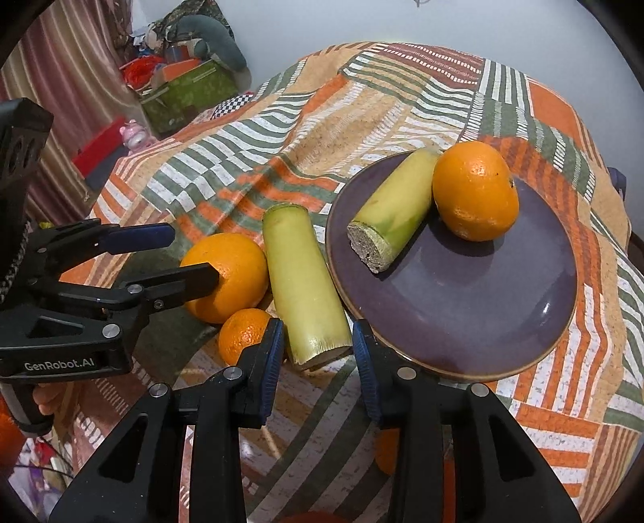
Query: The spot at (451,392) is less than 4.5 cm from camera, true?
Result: no
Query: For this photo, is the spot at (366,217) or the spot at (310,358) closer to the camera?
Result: the spot at (310,358)
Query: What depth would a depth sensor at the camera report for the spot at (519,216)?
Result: about 14.4 cm
